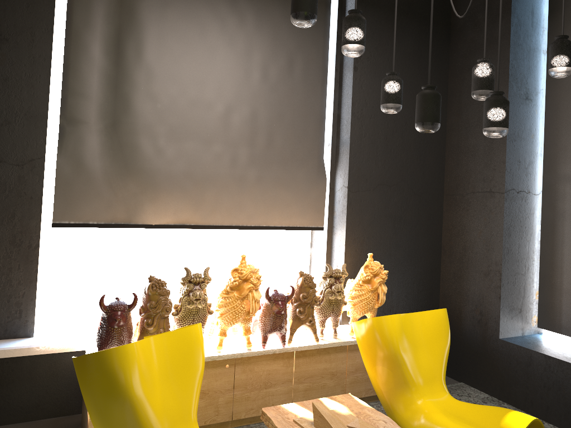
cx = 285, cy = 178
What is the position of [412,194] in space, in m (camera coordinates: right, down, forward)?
(1.17, 0.15, 4.54)

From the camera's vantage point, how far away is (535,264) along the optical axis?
169 inches

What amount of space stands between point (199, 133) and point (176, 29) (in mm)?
808

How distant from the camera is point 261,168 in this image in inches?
161

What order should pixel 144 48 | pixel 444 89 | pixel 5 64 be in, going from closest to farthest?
1. pixel 5 64
2. pixel 144 48
3. pixel 444 89

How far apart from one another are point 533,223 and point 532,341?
3.24ft

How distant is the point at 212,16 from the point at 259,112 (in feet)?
2.76

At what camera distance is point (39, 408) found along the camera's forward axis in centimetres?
333

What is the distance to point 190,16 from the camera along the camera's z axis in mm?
3813

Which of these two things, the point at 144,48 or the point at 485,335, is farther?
the point at 485,335

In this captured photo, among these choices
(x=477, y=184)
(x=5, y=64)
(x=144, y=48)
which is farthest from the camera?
(x=477, y=184)

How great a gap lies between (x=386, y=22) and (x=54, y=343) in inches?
144

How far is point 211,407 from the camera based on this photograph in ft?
10.6

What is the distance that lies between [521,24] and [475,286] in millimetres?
2287

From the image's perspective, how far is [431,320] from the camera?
3263 millimetres

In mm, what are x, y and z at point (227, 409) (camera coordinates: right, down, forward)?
(-389, 1545, 3295)

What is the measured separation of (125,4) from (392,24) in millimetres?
2296

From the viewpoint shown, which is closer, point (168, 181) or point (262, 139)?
point (168, 181)

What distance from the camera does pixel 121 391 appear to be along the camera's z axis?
2.19m

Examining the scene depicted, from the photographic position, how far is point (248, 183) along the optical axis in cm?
403

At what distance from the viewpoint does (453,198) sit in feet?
15.1

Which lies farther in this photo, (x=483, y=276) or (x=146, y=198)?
(x=483, y=276)

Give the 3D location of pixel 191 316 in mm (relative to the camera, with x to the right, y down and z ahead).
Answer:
(-609, 894, 3195)
